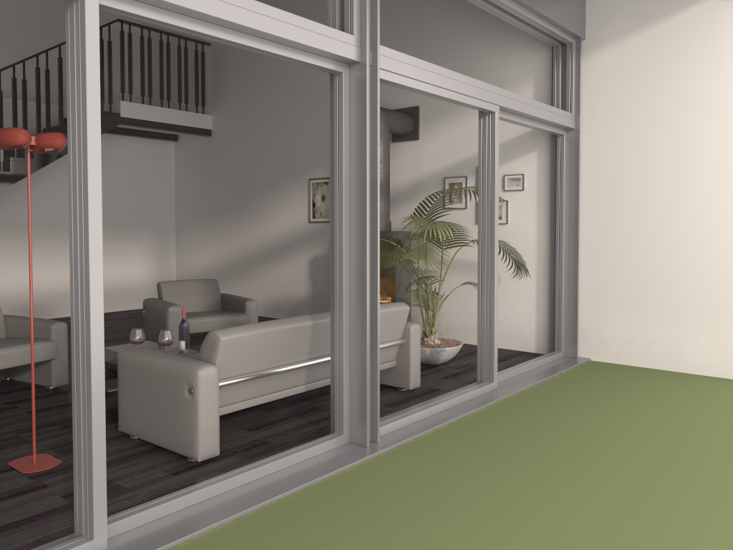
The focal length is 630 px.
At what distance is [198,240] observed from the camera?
10051mm

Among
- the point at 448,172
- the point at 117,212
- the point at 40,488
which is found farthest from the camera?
the point at 117,212

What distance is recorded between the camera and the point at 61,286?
9.03 meters

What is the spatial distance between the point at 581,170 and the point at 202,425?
4.37 meters

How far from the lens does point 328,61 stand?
11.5ft

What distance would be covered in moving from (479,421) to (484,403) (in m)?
0.37

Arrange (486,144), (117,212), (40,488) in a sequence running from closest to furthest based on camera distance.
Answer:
(40,488) < (486,144) < (117,212)

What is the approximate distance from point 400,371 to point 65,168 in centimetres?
648

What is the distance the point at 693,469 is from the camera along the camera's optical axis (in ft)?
11.0

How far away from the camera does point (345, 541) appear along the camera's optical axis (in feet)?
8.53

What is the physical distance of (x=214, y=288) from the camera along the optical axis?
22.8 ft

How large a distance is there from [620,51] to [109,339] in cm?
620

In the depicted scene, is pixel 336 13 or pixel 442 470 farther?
pixel 336 13

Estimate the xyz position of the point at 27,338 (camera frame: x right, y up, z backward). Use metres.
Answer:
(-2.68, -0.69, -5.01)

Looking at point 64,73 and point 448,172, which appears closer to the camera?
point 448,172

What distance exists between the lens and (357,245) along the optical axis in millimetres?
3652

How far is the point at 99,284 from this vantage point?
245 cm

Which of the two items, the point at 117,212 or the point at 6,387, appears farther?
the point at 117,212

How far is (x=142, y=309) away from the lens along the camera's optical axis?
32.4 feet

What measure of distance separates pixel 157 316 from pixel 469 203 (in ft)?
11.3

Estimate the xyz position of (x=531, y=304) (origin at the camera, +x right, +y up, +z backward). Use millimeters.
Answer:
(1689, -548, -6492)

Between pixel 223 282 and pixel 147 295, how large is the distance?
4.55ft

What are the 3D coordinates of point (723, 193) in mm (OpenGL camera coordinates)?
(3015, 485, -5359)
